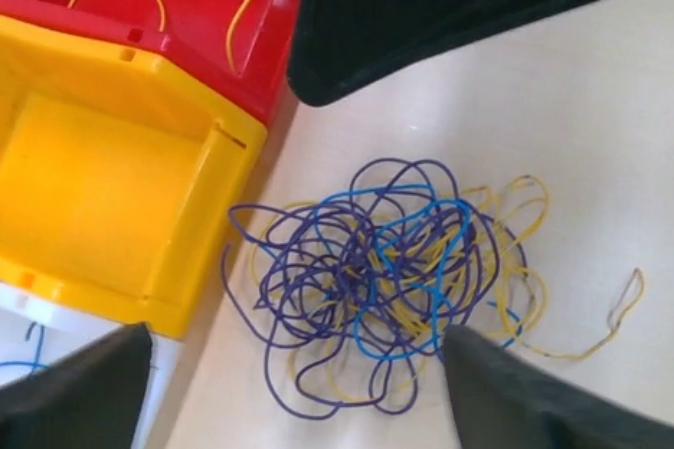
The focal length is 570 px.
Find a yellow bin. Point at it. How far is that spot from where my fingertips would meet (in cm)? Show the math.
Where the fingertips would meet: pixel (296, 334), depth ≈ 14.9 cm
Yellow bin: pixel (56, 163), depth ≈ 34.2 cm
Ahead = object depth - fingertip depth = 34.2 - 14.9 = 19.3 cm
Right of the fingertips ≈ -15.3 cm
Down from the fingertips ≈ -8.3 cm
Distance = sqrt(ahead^2 + right^2 + down^2) = sqrt(19.3^2 + (-15.3)^2 + (-8.3)^2) = 26.0 cm
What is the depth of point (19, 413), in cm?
8.7
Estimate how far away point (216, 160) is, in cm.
28.2
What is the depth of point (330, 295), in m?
0.296
